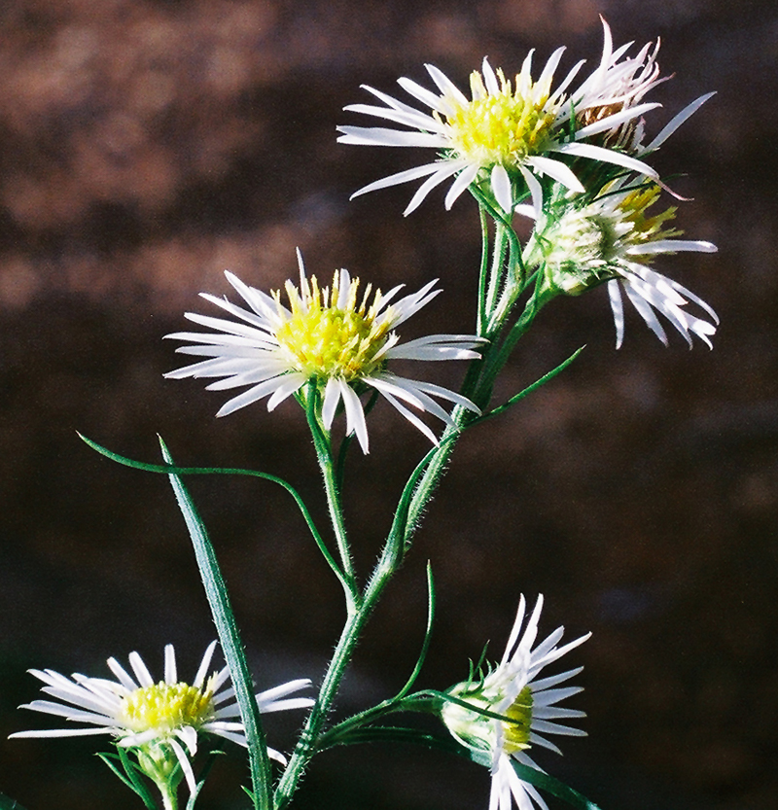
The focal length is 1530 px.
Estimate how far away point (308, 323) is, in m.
0.080
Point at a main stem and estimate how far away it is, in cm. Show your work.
Position in the image: (334, 681)
Endpoints: (277, 809), (388, 543)
Apparent size = sqrt((388 - 277)^2 + (809 - 543)^2) = 288 px
Real size ≈ 1.5 cm
Depth = focal length * real size / apparent size = 1530 * 1.5 / 288 = 8.0 cm
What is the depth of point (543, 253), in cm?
8.0
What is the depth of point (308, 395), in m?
0.079
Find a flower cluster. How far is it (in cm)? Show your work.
Position in the image: (519, 125)
Endpoints: (341, 140), (706, 96)
Apparent size = sqrt((706 - 341)^2 + (140 - 96)^2) = 368 px
Real size ≈ 1.9 cm
Depth = focal length * real size / apparent size = 1530 * 1.9 / 368 = 7.9 cm
